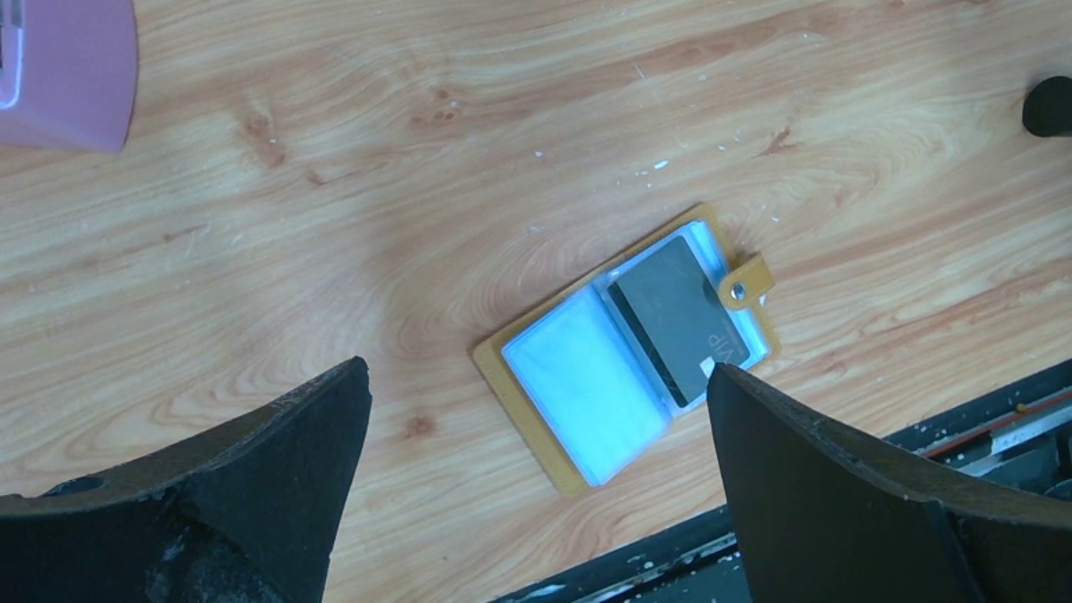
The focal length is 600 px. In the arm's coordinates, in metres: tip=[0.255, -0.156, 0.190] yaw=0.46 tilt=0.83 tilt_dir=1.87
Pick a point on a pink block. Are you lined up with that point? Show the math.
Pink block: pixel (44, 57)
Where the gripper would land if lowered straight down: (482, 311)
Offset right in the image ≈ -0.166 m
Offset up in the image ≈ 0.100 m
Image right, in the arm's axes = (cos(yaw), sin(yaw)) = (cos(0.46), sin(0.46)) = (0.896, 0.444)
Image up, in the arm's axes = (-sin(yaw), cos(yaw)) = (-0.444, 0.896)
Move = offset right × image right + offset up × image up = -0.166 × (0.896, 0.444) + 0.100 × (-0.444, 0.896) = (-0.193, 0.016) m
Target = tip + move = (0.255, -0.156) + (-0.193, 0.016) = (0.062, -0.140) m
Distance to move = √((-0.193)² + 0.016²) = 0.194 m
Lined up (within 0.02 m)? 0.194 ≥ 0.02, so no
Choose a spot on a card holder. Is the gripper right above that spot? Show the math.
Card holder: pixel (586, 369)
Where the gripper would land if lowered straight down: (482, 311)
Offset right in the image ≈ 0.056 m
Offset up in the image ≈ -0.030 m
Image right, in the arm's axes = (cos(yaw), sin(yaw)) = (cos(0.46), sin(0.46)) = (0.896, 0.444)
Image up, in the arm's axes = (-sin(yaw), cos(yaw)) = (-0.444, 0.896)
Move = offset right × image right + offset up × image up = 0.056 × (0.896, 0.444) + (-0.030) × (-0.444, 0.896) = (0.063, -0.002) m
Target = tip + move = (0.255, -0.156) + (0.063, -0.002) = (0.318, -0.158) m
Distance to move = √(0.063² + (-0.002)²) = 0.063 m
Lined up (within 0.02 m)? 0.063 ≥ 0.02, so no
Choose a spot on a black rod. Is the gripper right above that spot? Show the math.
Black rod: pixel (1069, 108)
Where the gripper would land if lowered straight down: (482, 311)
Offset right in the image ≈ 0.343 m
Offset up in the image ≈ 0.123 m
Image right, in the arm's axes = (cos(yaw), sin(yaw)) = (cos(0.46), sin(0.46)) = (0.896, 0.444)
Image up, in the arm's axes = (-sin(yaw), cos(yaw)) = (-0.444, 0.896)
Move = offset right × image right + offset up × image up = 0.343 × (0.896, 0.444) + 0.123 × (-0.444, 0.896) = (0.253, 0.263) m
Target = tip + move = (0.255, -0.156) + (0.253, 0.263) = (0.508, 0.107) m
Distance to move = √(0.253² + 0.263²) = 0.365 m
Lined up (within 0.02 m)? 0.365 ≥ 0.02, so no
